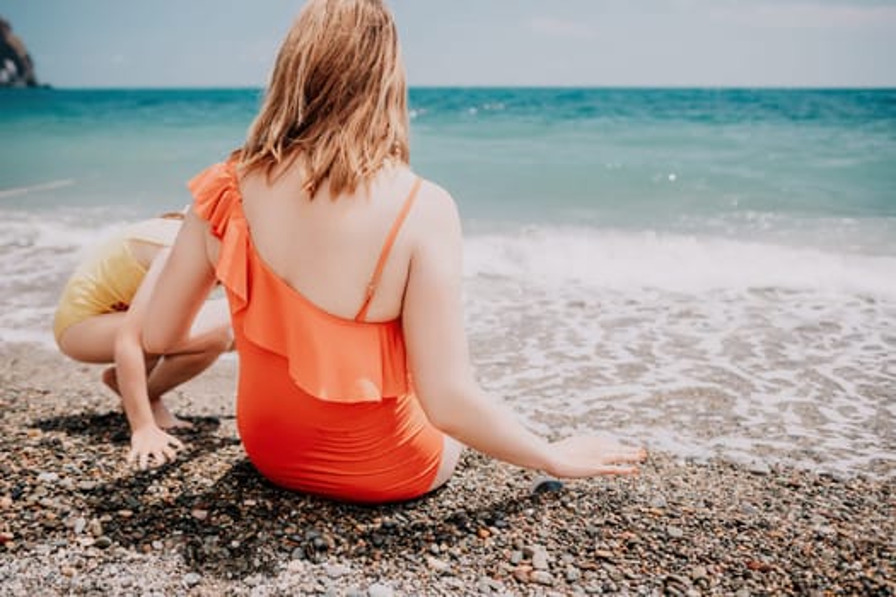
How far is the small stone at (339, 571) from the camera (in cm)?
251.2
